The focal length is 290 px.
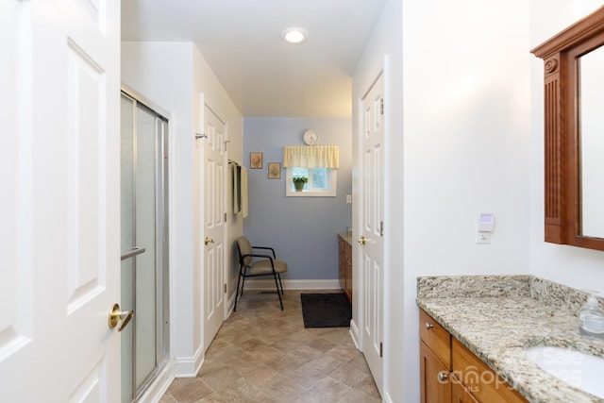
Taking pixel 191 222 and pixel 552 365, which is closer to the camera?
pixel 552 365

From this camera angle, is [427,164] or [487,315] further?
[427,164]

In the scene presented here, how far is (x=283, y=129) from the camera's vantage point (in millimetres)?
4184

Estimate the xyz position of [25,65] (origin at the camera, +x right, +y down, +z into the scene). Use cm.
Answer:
(-51, -25, 54)

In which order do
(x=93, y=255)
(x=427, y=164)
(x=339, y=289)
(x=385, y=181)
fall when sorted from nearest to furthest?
(x=93, y=255), (x=427, y=164), (x=385, y=181), (x=339, y=289)

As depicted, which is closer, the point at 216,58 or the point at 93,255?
the point at 93,255

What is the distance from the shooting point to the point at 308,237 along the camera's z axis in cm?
419

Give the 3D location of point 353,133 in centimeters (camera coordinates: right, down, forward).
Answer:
(46, -61, 262)

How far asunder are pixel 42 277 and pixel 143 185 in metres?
1.36

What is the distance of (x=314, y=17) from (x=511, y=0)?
1036mm

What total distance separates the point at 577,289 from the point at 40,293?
67.1 inches

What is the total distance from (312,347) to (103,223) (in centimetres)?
217

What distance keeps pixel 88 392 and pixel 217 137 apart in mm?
2327

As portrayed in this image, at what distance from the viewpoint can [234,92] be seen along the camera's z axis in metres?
3.15

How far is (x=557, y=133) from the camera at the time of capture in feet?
3.88

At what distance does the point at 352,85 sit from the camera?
278 centimetres

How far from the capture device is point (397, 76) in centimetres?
146

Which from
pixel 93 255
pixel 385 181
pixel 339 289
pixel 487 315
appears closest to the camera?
pixel 93 255

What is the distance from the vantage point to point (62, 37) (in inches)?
25.4

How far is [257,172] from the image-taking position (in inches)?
165

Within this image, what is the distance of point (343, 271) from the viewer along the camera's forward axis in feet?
12.6

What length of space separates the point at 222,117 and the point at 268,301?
7.39 ft

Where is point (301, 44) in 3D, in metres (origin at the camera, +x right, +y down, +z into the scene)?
(0.00, -1.15, 2.16)
